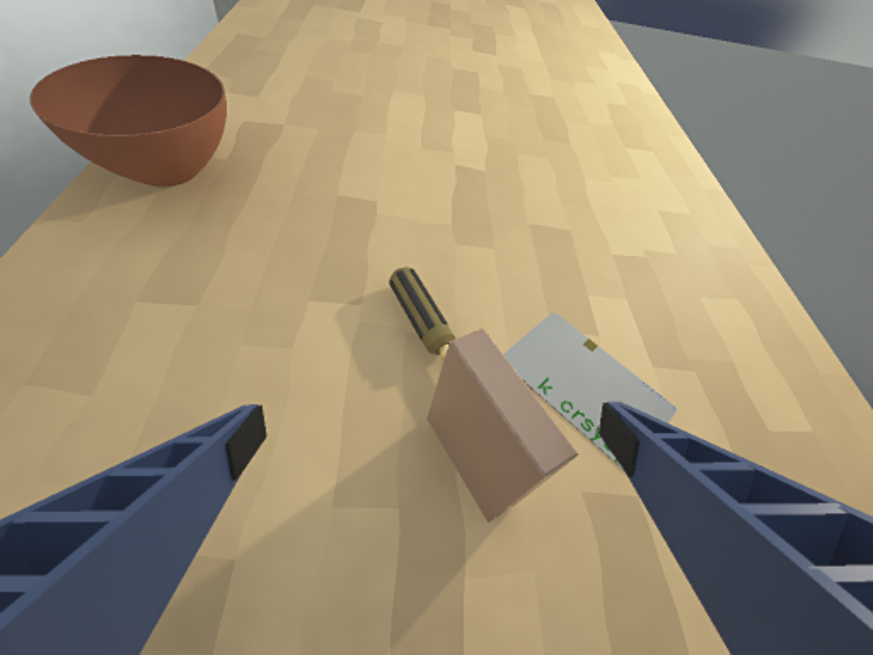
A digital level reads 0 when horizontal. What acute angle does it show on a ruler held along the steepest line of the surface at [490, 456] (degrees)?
90°

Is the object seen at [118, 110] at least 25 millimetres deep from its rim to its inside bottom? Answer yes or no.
Yes

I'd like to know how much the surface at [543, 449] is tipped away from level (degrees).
0°

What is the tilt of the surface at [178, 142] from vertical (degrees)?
12°

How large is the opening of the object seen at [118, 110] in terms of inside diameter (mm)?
95 millimetres

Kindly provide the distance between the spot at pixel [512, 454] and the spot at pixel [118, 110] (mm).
332 millimetres

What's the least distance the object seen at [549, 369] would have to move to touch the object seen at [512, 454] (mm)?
41 millimetres

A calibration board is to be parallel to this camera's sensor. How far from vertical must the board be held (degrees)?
53°

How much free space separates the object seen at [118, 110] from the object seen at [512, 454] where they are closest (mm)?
202 millimetres

